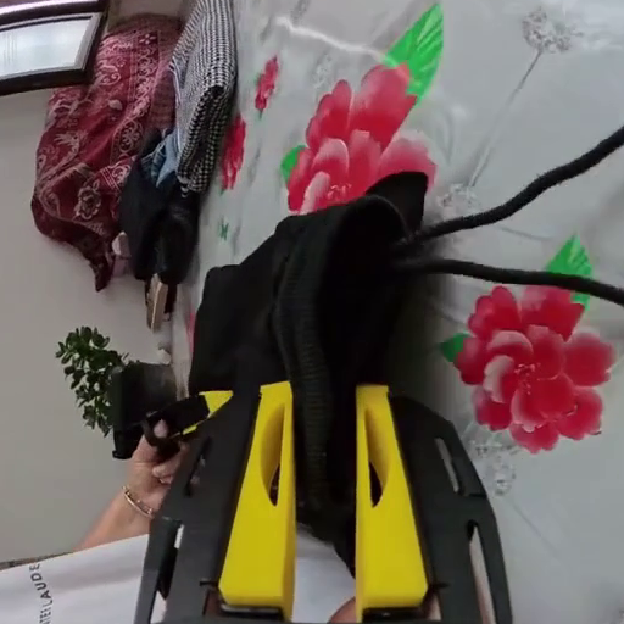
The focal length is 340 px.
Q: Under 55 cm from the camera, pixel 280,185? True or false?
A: True.
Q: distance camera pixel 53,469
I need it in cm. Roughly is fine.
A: Estimated at 121 cm.
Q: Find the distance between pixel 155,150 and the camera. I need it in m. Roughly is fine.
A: Roughly 0.75 m.
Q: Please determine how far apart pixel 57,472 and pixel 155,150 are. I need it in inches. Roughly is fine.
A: I get 57 in.
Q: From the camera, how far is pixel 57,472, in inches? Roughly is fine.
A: 48 in from the camera.
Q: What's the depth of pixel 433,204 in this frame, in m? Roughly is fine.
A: Close to 0.19 m.
